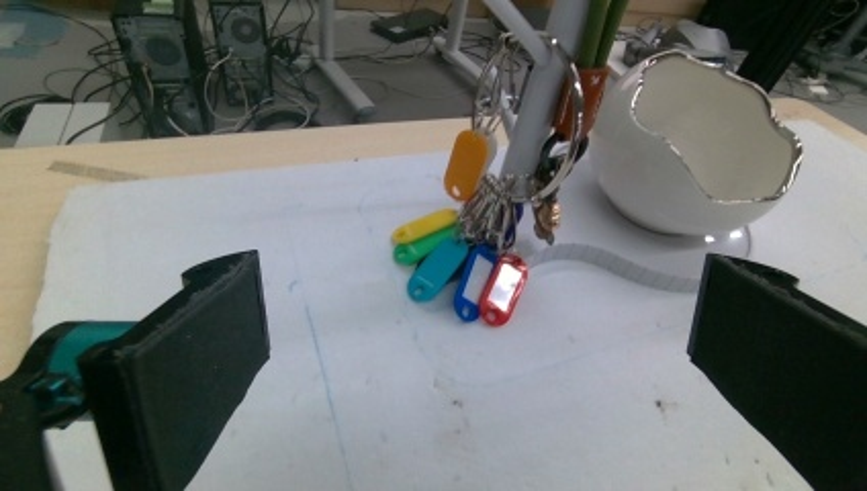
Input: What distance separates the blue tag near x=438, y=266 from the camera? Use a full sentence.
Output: The z-distance from the camera to the blue tag near x=438, y=266 is 27.3cm.
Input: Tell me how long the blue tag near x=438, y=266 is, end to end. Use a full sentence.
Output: In real life, the blue tag near x=438, y=266 is about 4.7cm long.
